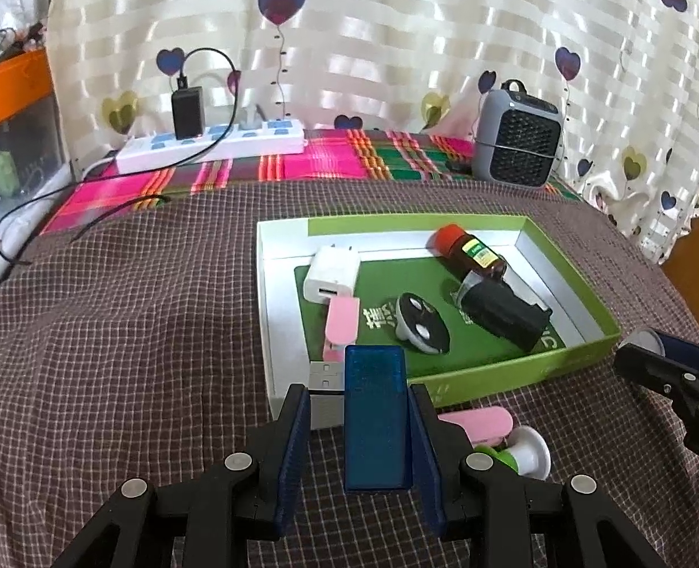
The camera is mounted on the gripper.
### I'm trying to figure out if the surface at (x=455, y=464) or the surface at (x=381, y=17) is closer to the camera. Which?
The surface at (x=455, y=464).

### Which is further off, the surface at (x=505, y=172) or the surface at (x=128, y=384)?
The surface at (x=505, y=172).

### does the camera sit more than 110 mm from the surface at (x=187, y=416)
Yes.

